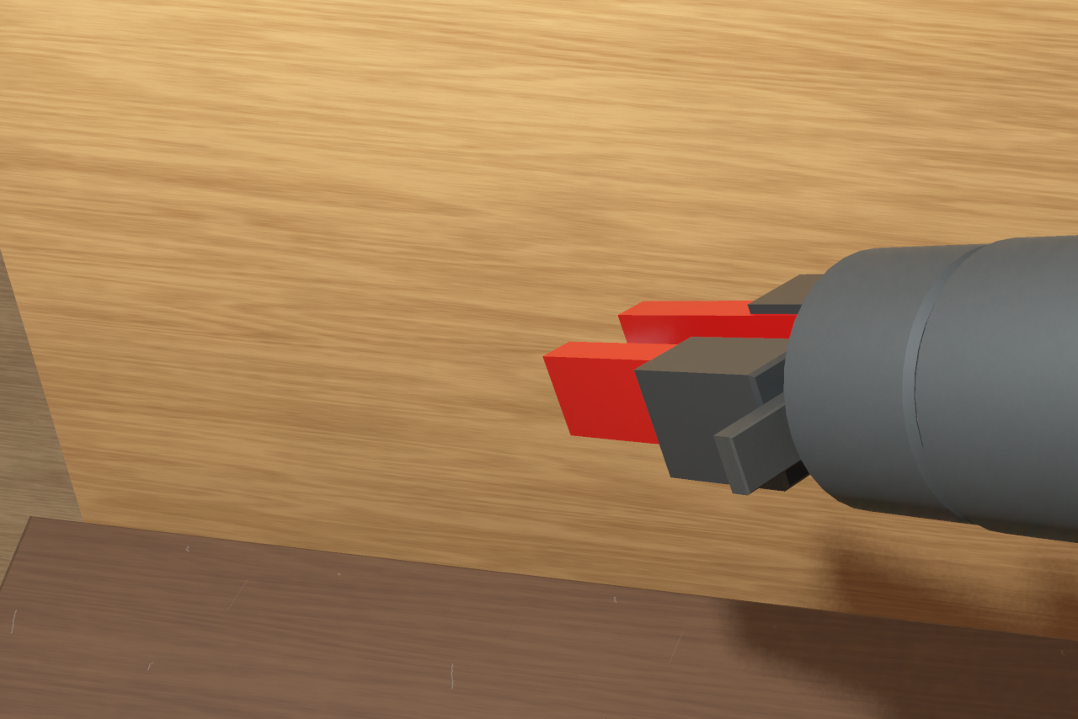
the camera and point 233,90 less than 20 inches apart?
nope

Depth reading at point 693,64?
23.2 inches

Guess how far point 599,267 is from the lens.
26.1 inches

